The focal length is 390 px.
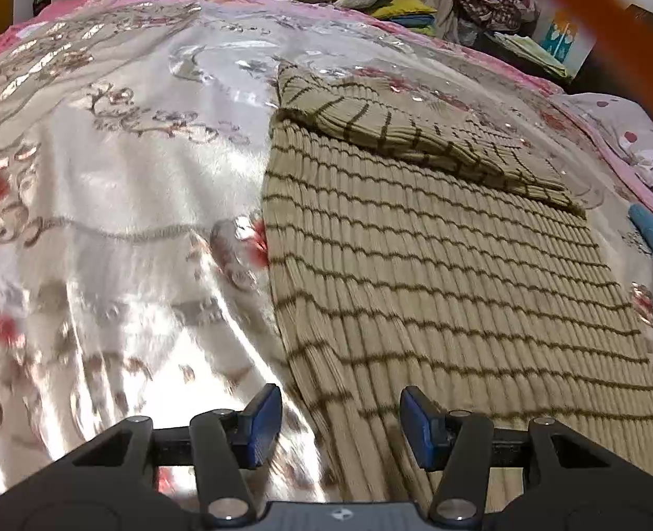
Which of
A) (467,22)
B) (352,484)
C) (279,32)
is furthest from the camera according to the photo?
(467,22)

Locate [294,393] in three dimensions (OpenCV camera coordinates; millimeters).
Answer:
(-15, 56, 165)

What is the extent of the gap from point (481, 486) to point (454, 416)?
36mm

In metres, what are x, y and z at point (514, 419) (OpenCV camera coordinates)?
(0.102, 0.081, 0.180)

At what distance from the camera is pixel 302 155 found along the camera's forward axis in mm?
281

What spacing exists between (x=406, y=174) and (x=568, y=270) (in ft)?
0.557

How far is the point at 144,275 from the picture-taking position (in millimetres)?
188

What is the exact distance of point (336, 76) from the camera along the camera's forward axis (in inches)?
20.10

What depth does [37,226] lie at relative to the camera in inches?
7.56

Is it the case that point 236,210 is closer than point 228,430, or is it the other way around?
point 228,430

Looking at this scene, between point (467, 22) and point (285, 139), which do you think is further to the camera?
point (467, 22)

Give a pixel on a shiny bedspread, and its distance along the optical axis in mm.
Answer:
(77, 232), 194 mm

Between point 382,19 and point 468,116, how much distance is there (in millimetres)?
1468

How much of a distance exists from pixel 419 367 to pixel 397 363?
0.039ft

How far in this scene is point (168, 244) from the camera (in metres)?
0.205

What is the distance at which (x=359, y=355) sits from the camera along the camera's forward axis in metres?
0.185

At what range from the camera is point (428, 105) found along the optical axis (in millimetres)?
488

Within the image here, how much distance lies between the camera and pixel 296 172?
268 mm
